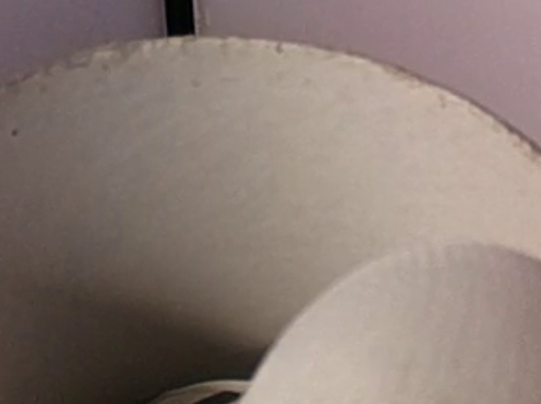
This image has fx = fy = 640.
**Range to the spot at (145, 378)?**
It's 9.8 cm away.

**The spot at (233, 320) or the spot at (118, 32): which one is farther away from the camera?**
The spot at (118, 32) is further away.

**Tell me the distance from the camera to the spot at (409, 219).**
About 8.1 cm from the camera.

